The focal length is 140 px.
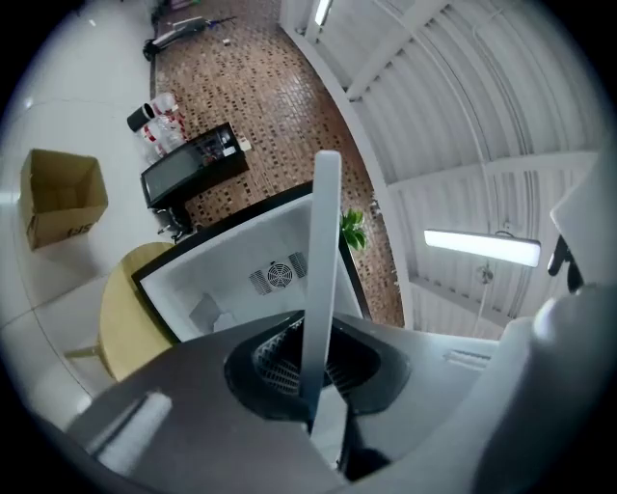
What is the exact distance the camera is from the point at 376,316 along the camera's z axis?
2052 millimetres

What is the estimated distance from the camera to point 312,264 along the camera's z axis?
7.0 cm

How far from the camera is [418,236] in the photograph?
6.013 feet

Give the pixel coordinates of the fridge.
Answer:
(240, 280)

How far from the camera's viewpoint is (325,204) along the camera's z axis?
69 mm

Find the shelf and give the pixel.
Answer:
(280, 236)

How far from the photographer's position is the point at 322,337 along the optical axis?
72 millimetres

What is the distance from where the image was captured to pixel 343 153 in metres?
1.74

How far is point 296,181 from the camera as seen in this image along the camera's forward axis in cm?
169.8

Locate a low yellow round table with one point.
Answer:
[126,310]
